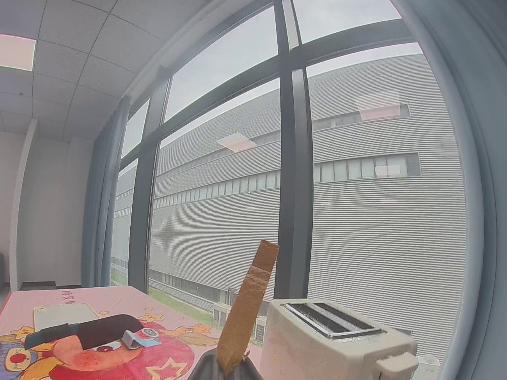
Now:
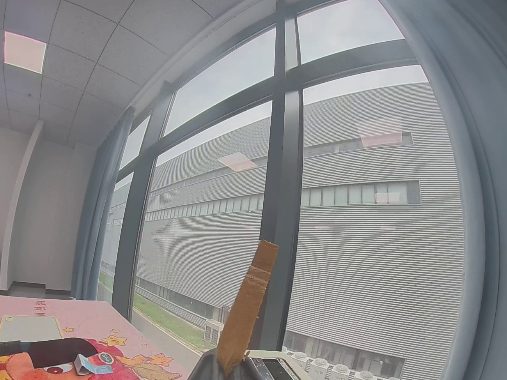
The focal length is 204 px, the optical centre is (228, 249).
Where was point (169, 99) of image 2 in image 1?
[166, 83]
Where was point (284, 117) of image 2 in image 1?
[293, 99]
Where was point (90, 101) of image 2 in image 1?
[84, 94]
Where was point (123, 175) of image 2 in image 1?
[126, 164]
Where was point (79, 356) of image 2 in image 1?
[127, 332]
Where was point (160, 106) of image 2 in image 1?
[157, 91]
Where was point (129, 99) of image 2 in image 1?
[124, 87]
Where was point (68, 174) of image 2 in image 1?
[68, 169]
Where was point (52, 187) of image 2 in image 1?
[52, 184]
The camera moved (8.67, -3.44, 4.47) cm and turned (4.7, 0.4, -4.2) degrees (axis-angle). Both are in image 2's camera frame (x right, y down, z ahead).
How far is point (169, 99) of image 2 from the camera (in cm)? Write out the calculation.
Same point in image 1: (166, 83)
Lens distortion: too large to triangulate
Depth: about 181.5 cm
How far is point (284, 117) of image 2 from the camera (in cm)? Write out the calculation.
Same point in image 1: (293, 99)
Lens distortion: too large to triangulate
Depth: about 68.2 cm
